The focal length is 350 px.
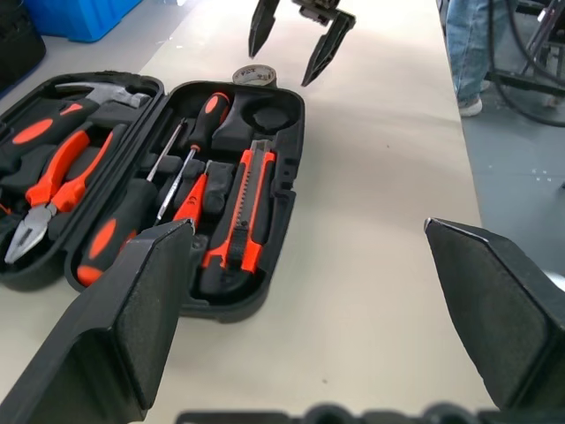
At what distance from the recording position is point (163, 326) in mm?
78

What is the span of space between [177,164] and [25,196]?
12.2 cm

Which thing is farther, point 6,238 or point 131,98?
point 131,98

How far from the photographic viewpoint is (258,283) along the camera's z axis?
0.775 feet

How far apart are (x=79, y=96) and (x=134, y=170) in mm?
153

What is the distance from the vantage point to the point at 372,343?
22.4cm

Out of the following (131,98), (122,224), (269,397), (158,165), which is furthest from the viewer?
(131,98)

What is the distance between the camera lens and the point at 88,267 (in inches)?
8.74

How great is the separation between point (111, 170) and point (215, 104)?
0.12m

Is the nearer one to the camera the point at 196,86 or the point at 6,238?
the point at 6,238

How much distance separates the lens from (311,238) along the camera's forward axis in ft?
0.91

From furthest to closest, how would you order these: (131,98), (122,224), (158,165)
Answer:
(131,98), (158,165), (122,224)

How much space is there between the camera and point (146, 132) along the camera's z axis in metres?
0.31

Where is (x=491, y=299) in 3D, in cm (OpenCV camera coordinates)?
(4.3, 1.8, 7.2)

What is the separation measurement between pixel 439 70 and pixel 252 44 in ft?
0.79

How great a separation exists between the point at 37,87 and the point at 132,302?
410 mm

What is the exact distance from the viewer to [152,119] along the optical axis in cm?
32.4

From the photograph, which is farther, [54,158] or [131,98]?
[131,98]

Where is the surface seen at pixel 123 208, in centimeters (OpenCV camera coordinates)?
(-11.8, -0.5, 25.4)

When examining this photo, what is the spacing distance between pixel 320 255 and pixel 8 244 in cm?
22.7

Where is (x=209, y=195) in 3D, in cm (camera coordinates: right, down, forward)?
(-5.8, -1.6, 27.5)

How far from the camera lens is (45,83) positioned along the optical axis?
1.209 feet

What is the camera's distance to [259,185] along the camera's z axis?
0.28 metres
